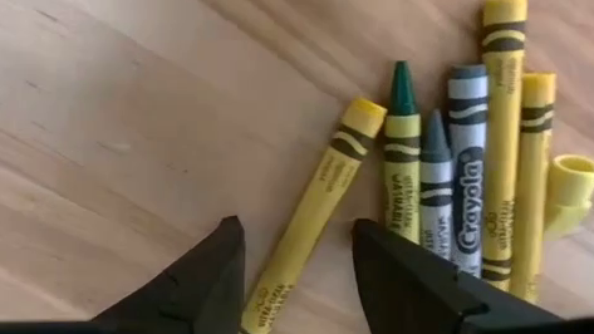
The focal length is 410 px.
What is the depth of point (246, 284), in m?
0.115
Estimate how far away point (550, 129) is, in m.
0.104
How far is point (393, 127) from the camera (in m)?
0.101
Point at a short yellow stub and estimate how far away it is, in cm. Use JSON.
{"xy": [569, 185], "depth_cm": 10.6}
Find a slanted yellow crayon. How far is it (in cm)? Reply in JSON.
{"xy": [309, 222], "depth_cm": 10.7}
